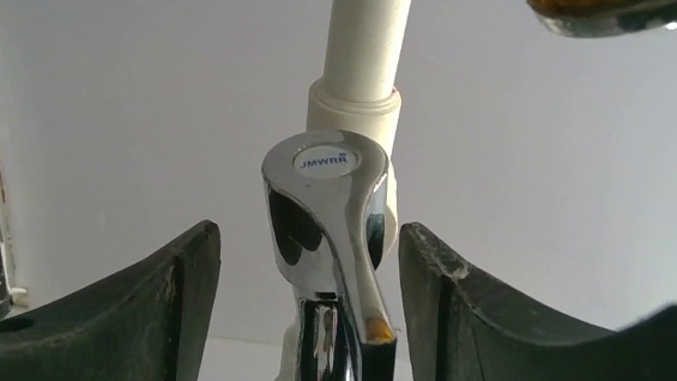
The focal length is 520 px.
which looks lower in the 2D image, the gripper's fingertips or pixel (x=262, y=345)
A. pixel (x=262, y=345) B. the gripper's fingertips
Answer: A. pixel (x=262, y=345)
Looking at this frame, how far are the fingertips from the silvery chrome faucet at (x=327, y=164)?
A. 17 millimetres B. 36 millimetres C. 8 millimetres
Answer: B. 36 millimetres
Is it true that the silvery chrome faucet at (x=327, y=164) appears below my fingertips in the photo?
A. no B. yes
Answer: A. no
